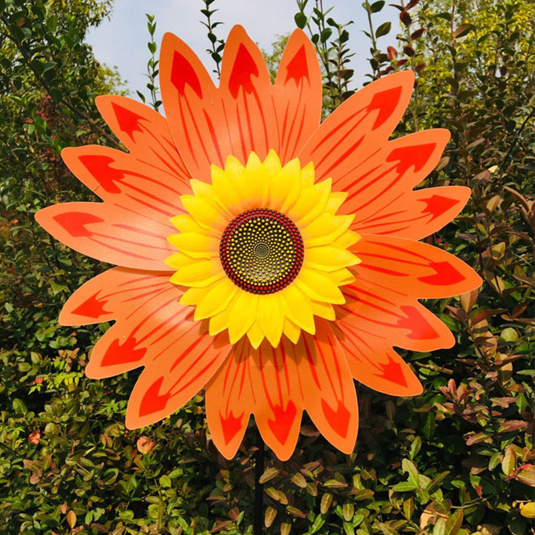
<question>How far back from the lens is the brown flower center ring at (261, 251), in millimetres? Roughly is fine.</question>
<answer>roughly 765 millimeters</answer>
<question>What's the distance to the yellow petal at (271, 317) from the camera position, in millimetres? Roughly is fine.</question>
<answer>roughly 757 millimeters</answer>
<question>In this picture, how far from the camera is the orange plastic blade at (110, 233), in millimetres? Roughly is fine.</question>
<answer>roughly 811 millimeters</answer>
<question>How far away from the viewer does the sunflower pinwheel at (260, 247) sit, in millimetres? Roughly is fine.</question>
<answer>roughly 766 millimeters</answer>
